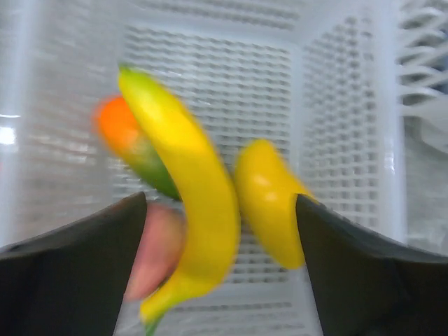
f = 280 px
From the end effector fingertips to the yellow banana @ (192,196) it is 5.2 cm.
